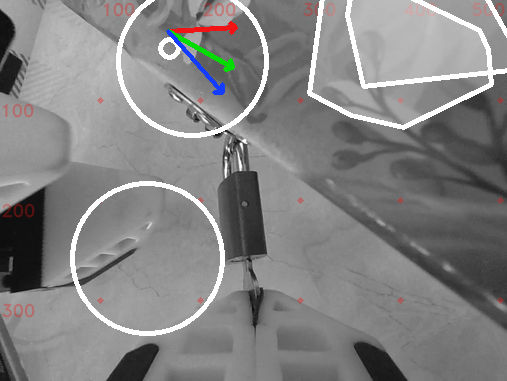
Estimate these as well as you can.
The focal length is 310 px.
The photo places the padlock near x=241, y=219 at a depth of 8.8 centimeters.
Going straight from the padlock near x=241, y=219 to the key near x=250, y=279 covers 2.0 centimeters.
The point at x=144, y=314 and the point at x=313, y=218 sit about 13.4 centimeters from each other.
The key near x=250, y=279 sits 9.4 centimeters from the camera.
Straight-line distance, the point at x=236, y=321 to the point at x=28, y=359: 33.6 centimeters.
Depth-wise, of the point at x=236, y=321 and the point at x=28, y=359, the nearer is the point at x=236, y=321.
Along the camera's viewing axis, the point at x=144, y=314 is 20.2 centimeters out.
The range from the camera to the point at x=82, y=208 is 13.3 centimeters.
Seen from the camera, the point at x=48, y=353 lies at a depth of 27.7 centimeters.
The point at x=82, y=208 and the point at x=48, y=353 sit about 22.7 centimeters from each other.
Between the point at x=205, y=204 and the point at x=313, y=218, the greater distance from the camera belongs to the point at x=205, y=204.
